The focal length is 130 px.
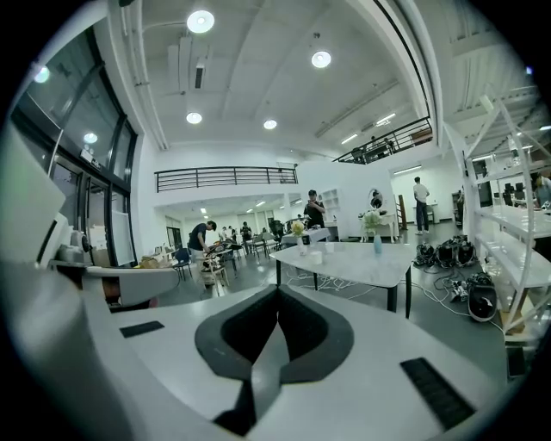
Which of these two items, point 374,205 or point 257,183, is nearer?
point 374,205

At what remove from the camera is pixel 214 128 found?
4.679 m

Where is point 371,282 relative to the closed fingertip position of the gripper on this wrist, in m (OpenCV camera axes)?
(0.415, 0.214, 0.363)

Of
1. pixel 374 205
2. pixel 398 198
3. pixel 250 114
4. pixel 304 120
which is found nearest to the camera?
pixel 374 205

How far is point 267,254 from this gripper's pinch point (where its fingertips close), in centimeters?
442.8

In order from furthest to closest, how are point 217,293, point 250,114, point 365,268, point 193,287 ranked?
1. point 250,114
2. point 193,287
3. point 217,293
4. point 365,268

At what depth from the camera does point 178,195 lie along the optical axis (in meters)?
4.069

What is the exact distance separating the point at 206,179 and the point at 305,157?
18.514 feet

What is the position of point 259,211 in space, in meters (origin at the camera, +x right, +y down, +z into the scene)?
(-1.012, -0.571, 6.834)

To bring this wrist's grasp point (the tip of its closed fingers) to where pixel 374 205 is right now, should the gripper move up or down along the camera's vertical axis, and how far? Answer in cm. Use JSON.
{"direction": "up", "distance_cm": 56.8}

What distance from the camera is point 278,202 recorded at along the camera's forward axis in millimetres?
6875

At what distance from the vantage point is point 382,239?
125.55 inches

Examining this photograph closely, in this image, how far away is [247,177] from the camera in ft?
17.619

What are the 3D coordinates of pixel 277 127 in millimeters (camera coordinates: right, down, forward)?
(-52, -4977, 5981)

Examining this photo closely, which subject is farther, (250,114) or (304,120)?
(304,120)

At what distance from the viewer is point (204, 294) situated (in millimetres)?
2045

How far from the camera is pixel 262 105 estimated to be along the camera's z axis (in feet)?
14.257

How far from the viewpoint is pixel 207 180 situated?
459.9 centimetres

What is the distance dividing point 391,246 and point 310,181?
5.185 meters

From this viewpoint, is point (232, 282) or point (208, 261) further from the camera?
point (232, 282)

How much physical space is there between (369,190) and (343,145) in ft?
20.816

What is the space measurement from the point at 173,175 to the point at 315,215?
5.297 meters

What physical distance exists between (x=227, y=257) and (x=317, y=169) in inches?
187.15

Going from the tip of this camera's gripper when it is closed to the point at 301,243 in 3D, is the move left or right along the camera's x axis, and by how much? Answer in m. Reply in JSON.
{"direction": "right", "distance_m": 0.253}

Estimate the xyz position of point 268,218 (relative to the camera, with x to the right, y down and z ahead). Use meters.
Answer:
(-0.568, -0.209, 7.038)

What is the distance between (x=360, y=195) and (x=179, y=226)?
8.348 m

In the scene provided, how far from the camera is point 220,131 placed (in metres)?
4.816
